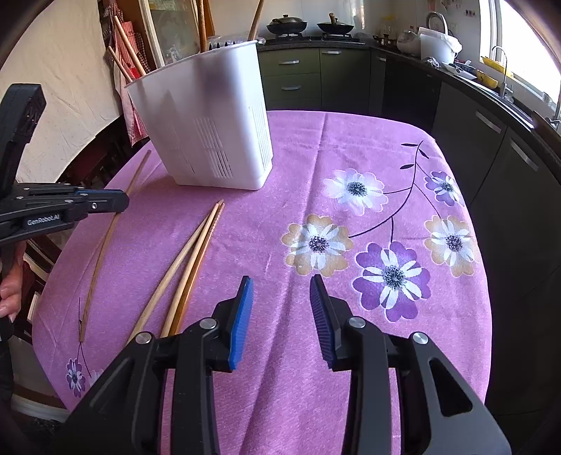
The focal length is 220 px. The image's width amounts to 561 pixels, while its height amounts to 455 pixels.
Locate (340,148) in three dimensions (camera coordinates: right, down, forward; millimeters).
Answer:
(86, -114, 276)

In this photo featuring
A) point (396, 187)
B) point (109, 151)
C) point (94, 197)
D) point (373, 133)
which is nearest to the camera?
point (94, 197)

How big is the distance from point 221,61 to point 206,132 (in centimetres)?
7.5

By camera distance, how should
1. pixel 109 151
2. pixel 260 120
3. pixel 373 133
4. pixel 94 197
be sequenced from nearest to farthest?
pixel 94 197 < pixel 260 120 < pixel 373 133 < pixel 109 151

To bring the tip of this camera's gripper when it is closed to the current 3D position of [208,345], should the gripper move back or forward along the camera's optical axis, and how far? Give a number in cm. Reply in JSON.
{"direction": "back", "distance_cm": 5.9}

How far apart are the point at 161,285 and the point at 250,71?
20.7cm

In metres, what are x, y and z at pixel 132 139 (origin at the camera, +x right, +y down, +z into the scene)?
(-0.850, -0.533, 0.956)

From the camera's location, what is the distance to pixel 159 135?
0.655ft

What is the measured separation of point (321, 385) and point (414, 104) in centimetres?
123.5

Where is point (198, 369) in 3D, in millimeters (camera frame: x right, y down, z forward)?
(-25, 44, 55)

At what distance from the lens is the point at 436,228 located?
18.0cm

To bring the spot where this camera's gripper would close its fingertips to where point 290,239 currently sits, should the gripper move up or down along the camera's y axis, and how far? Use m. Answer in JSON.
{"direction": "up", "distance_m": 0.029}

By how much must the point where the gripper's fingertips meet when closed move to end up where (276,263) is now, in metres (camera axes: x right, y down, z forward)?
(-0.003, -0.009, 0.053)

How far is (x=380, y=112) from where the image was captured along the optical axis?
1274 millimetres

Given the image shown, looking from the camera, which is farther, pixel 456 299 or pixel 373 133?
pixel 373 133

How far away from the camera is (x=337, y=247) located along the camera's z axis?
0.602 ft

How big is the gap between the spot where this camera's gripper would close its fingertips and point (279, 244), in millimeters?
68

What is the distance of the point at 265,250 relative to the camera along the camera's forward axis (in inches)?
7.52

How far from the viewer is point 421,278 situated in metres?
0.153

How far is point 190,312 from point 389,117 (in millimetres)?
1531

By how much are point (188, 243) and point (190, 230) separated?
0.021 m

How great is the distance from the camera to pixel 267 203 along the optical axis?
0.227 m

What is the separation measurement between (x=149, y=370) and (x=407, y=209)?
0.242 meters

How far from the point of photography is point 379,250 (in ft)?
0.576

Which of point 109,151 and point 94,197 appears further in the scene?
point 109,151

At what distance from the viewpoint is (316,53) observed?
3.777ft

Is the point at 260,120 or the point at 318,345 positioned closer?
the point at 318,345
